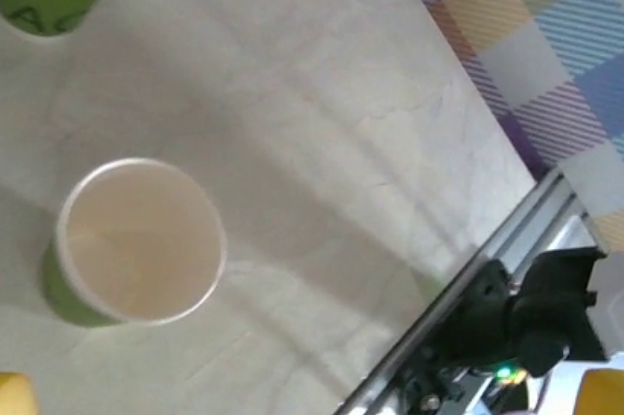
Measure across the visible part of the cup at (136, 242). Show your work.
Real size: about 8.9 cm
Opposite edges: (52, 242), (224, 242)
Size in pixels = 224 - 52 = 172 px
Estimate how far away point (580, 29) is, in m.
0.69
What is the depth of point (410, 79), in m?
0.66
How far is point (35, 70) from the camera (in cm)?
41.7
